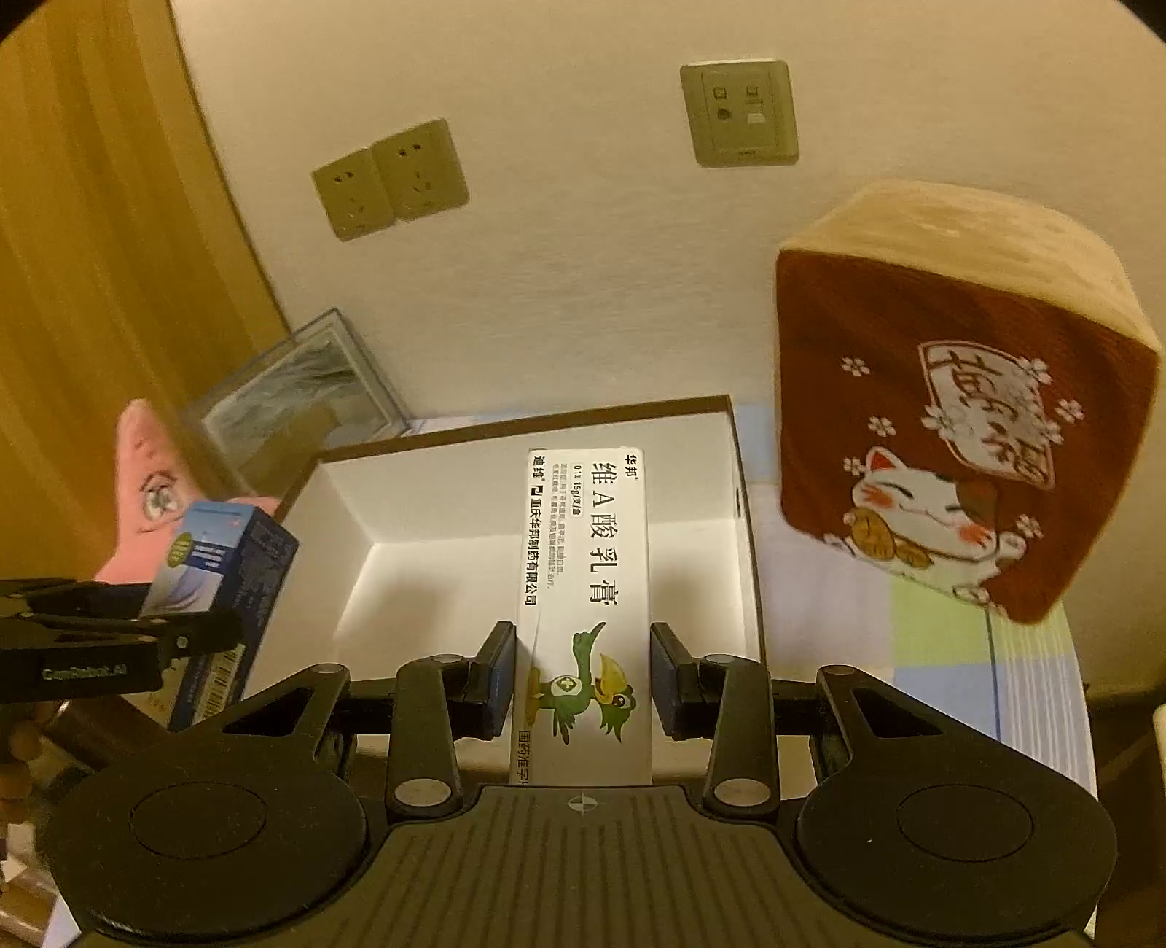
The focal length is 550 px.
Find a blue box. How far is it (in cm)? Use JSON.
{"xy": [218, 569], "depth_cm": 21.5}
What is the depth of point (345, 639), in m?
0.427
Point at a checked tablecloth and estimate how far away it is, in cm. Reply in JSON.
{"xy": [947, 656], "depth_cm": 29.2}
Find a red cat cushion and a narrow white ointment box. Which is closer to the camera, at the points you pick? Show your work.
Red cat cushion: at (947, 437), depth ≈ 26.1 cm
Narrow white ointment box: at (587, 553), depth ≈ 14.8 cm
Compare the depths: 14.8 < 26.1
Closer to the camera: narrow white ointment box
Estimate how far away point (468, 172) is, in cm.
42.8
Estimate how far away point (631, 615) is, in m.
0.138
